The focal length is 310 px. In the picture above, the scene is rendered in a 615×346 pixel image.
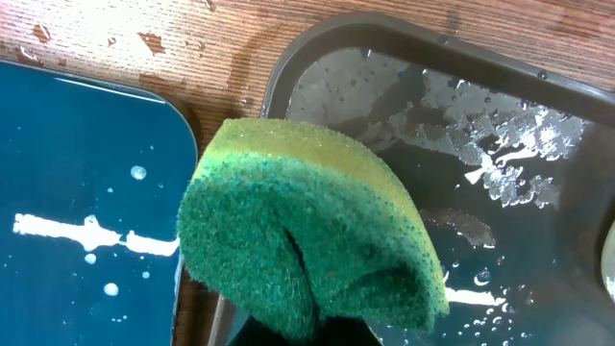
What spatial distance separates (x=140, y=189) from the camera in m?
0.17

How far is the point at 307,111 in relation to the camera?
167 mm

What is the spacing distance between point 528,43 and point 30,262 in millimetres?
308

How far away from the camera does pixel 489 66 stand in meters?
0.16

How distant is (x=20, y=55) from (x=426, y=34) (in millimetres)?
194

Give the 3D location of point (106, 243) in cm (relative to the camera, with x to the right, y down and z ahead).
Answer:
(-11.8, 4.0, 18.0)

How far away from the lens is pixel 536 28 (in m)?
0.17

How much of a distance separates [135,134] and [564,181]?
0.26 m

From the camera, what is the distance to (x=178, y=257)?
187mm

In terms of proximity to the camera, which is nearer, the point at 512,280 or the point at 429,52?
the point at 429,52

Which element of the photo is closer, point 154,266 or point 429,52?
point 429,52

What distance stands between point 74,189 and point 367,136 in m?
0.16

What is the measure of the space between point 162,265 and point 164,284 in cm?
1.3

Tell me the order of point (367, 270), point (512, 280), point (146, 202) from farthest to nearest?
1. point (512, 280)
2. point (146, 202)
3. point (367, 270)

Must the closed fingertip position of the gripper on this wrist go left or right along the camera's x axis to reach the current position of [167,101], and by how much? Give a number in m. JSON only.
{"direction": "left", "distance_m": 0.070}

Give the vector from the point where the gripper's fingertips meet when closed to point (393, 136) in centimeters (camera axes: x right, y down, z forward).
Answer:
(4.9, -5.5, 8.1)

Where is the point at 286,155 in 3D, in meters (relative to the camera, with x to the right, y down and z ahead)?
(-0.005, -0.004, 0.064)

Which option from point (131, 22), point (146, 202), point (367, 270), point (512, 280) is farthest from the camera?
point (512, 280)

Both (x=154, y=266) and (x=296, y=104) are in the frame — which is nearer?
(x=296, y=104)

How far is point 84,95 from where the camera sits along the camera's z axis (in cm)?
15.2

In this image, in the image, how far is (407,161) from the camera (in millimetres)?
182

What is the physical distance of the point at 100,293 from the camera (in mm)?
190

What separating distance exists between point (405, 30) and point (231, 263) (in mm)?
132

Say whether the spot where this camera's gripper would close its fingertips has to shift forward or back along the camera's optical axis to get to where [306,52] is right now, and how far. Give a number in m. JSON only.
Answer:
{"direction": "forward", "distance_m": 0.053}

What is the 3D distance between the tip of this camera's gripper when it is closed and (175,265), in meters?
0.12

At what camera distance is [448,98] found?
17.1 centimetres

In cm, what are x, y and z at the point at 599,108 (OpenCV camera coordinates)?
(16.3, -3.7, 17.3)
